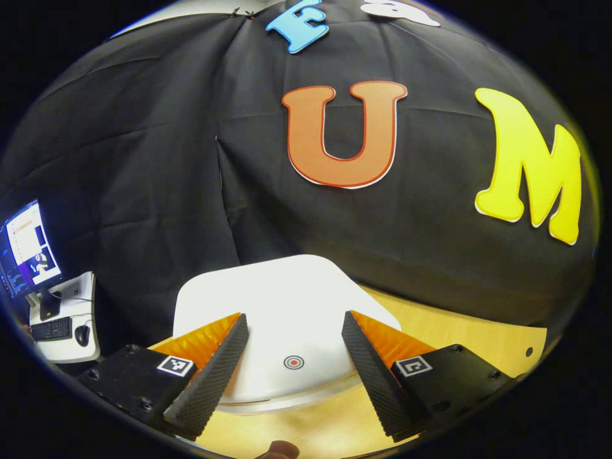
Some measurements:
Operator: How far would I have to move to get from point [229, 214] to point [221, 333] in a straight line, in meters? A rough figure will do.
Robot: ~0.62 m
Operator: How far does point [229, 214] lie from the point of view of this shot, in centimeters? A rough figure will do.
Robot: ~68 cm
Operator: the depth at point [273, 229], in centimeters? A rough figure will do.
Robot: ~63 cm
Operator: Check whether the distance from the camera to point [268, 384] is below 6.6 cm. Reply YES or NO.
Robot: NO
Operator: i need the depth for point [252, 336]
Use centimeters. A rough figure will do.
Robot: ~14 cm
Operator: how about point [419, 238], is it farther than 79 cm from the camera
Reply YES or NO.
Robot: NO
